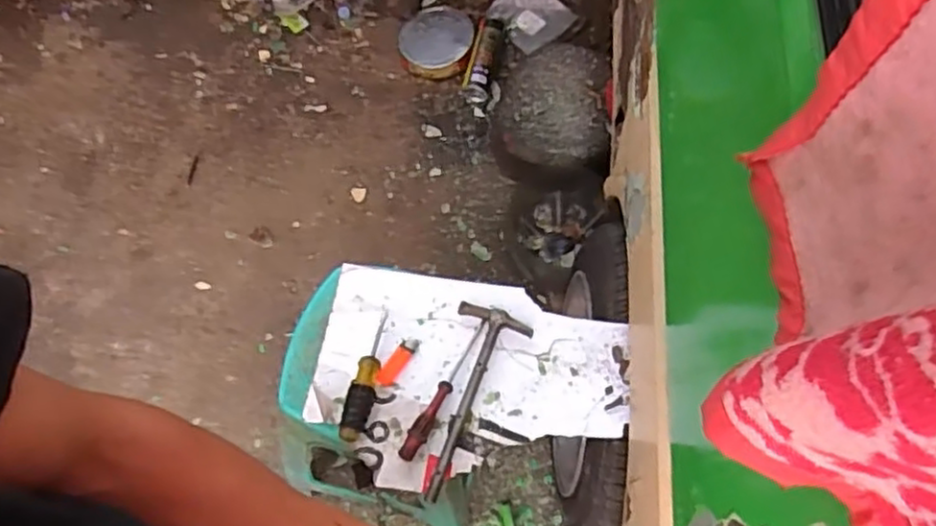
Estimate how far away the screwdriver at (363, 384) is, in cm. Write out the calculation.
Edge pixels: (388, 312), (345, 441)
Actual size across the line of sight: about 17.3 cm
Size in the image = sqrt((388 - 345)^2 + (441 - 312)^2) = 136 px
Focal length: about 700 px
Distance = focal length * actual size / size in the image = 700 * 17.3 / 136 = 89.0 cm
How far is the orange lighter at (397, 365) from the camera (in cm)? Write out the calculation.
Edge pixels: (412, 339), (380, 386)
Actual size across the line of sight: about 7.5 cm
Size in the image = sqrt((412 - 380)^2 + (386 - 339)^2) = 57 px
Distance = focal length * actual size / size in the image = 700 * 7.5 / 57 = 92.1 cm
